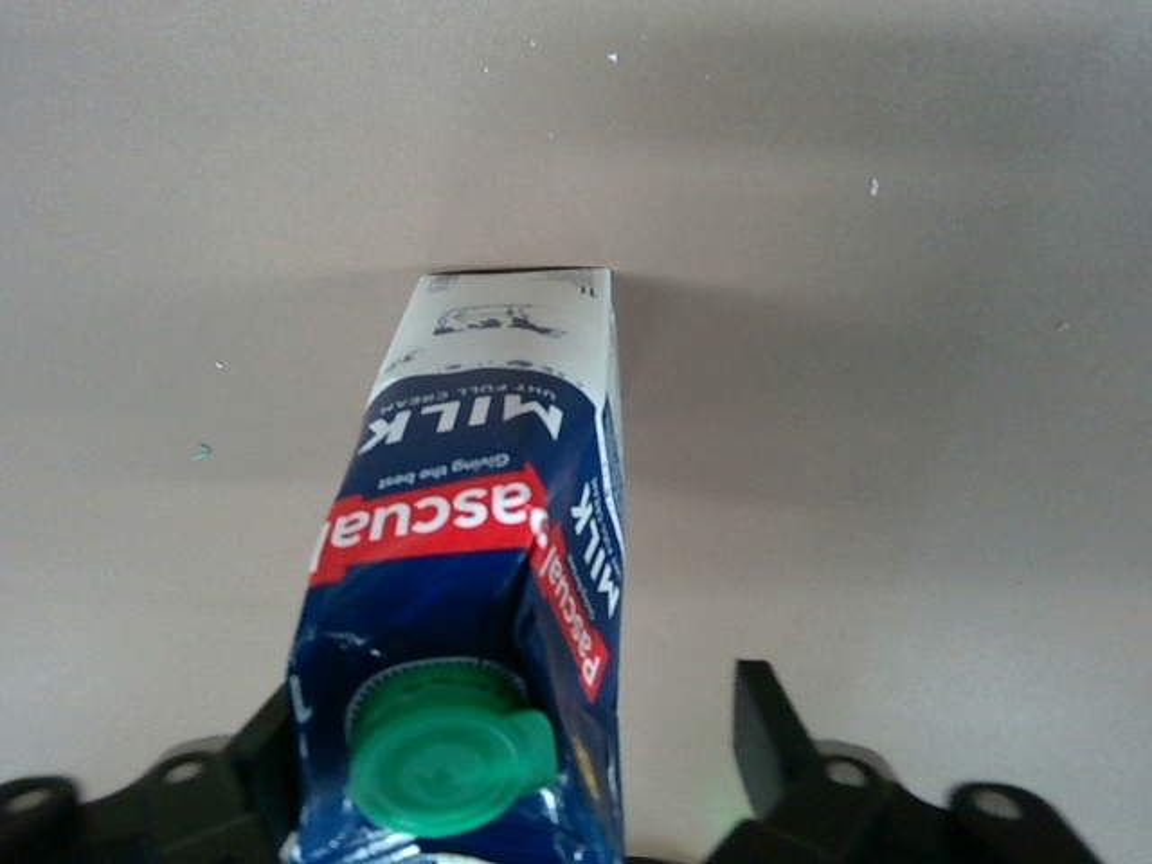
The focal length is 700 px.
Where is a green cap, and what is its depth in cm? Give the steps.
Position in the image: (441, 753)
Endpoints: (350, 749), (555, 749)
Size in the image = 555 - 350 = 205 px
Physical size ≈ 3.4 cm
Distance = focal length · physical size / size in the image = 700 · 3.4 / 205 = 11.6 cm
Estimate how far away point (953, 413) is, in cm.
29.6
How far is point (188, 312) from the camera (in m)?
0.290
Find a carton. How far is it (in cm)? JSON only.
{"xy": [476, 503], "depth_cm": 12.7}
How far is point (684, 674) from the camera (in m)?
0.393
